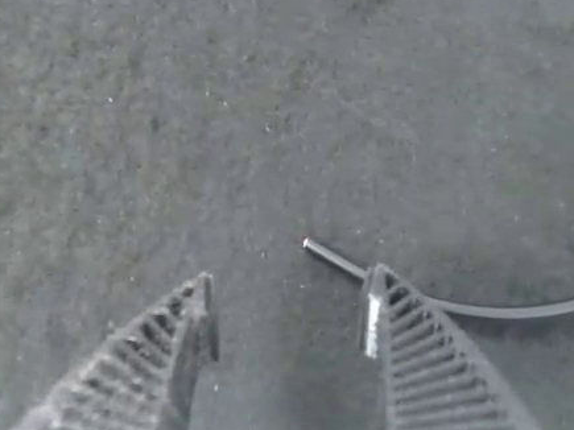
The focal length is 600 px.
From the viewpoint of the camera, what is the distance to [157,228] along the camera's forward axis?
16.1 centimetres

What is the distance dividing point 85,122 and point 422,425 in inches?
4.82

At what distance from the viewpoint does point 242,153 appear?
6.54 inches

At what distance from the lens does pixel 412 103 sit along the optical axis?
17.1 centimetres

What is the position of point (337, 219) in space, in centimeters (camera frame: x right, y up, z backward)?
(1.4, -0.1, -16.3)

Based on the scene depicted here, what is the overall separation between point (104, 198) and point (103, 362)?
0.074 m

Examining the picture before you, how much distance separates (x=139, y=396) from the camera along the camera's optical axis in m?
0.090

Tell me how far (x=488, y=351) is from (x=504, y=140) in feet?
0.191

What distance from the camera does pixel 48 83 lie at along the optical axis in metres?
0.169

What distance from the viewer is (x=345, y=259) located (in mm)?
159

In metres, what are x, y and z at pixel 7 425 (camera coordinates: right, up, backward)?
(-0.070, -0.053, -0.149)

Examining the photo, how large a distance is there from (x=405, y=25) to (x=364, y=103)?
2.7cm

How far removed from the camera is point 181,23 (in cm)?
17.4

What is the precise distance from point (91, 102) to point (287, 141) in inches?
2.21

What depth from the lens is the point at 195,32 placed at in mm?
174

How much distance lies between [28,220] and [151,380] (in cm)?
8.5

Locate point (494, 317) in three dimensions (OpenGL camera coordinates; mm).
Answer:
(53, -26, -157)

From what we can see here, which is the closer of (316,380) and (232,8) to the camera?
(316,380)

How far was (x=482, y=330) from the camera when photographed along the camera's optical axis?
0.157 m
